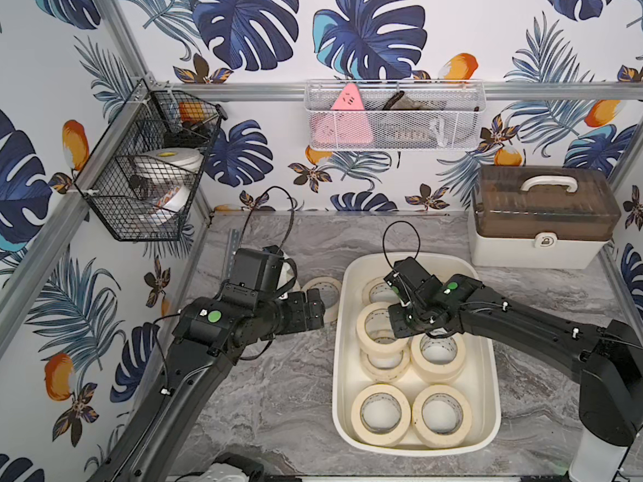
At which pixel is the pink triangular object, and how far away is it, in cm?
(347, 123), 88.6 cm
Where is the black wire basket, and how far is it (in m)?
(141, 177), 0.822 m
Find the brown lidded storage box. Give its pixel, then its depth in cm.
(544, 216), 93.7 cm
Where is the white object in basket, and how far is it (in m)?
(161, 175), 0.822 m
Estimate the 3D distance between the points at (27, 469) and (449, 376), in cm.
74.0
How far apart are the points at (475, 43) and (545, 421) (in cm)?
81.8
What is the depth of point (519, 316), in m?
0.558
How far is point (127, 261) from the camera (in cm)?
79.7
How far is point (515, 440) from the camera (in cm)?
83.5
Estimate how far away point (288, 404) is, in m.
0.878
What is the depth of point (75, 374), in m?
0.742
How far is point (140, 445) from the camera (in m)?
0.410
